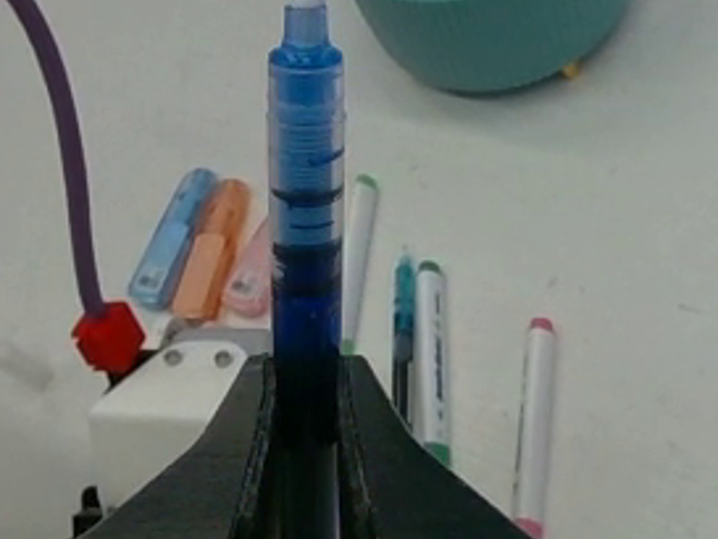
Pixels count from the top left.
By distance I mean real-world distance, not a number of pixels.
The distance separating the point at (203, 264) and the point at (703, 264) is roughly 249 mm.
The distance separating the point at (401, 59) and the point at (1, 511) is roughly 315 mm.
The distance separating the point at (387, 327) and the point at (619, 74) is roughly 177 mm.
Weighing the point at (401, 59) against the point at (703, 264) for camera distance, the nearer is the point at (703, 264).
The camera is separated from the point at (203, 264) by 547 mm.
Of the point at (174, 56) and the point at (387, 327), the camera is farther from the point at (174, 56).
